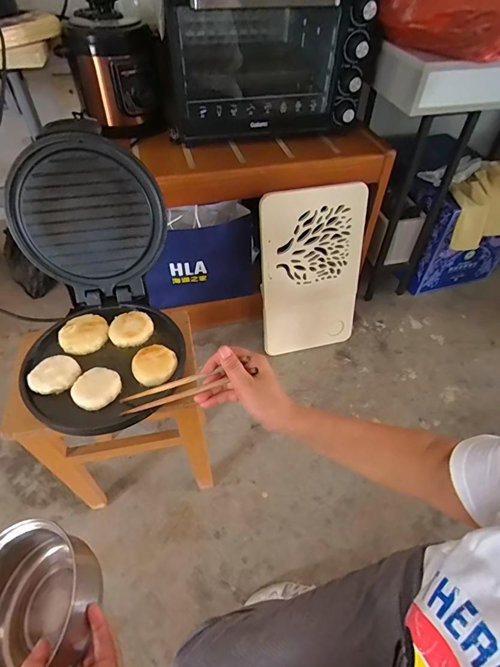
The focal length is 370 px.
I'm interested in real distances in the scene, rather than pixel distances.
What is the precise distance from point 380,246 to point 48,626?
126.4cm

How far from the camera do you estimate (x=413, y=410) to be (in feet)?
3.62

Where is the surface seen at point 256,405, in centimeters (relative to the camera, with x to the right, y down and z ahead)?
(0.8, 8.3, 42.3)

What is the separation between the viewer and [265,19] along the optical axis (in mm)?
1021

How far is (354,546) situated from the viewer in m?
0.85

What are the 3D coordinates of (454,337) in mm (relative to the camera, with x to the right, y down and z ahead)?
(721, 16, 1300)

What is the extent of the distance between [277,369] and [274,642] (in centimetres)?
82.2

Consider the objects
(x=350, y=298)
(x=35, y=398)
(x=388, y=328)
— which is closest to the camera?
(x=35, y=398)

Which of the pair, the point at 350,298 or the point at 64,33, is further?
the point at 350,298

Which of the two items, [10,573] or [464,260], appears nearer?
[10,573]

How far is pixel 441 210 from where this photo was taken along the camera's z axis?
3.828 ft

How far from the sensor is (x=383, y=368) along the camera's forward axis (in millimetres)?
1189

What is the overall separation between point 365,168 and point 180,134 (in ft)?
1.58

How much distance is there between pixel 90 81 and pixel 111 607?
120.1 centimetres

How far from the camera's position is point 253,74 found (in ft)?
3.80

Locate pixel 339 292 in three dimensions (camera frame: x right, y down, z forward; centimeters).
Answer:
(27.9, -12.8, 114.5)

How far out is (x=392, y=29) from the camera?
798 mm

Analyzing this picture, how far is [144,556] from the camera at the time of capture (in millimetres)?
826

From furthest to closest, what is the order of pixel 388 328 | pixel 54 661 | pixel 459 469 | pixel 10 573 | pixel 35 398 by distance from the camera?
pixel 388 328
pixel 35 398
pixel 10 573
pixel 54 661
pixel 459 469

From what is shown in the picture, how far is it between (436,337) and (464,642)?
1.20 m

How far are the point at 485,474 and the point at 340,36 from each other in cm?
93.6

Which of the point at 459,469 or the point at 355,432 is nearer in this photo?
the point at 459,469

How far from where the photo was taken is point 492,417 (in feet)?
3.67
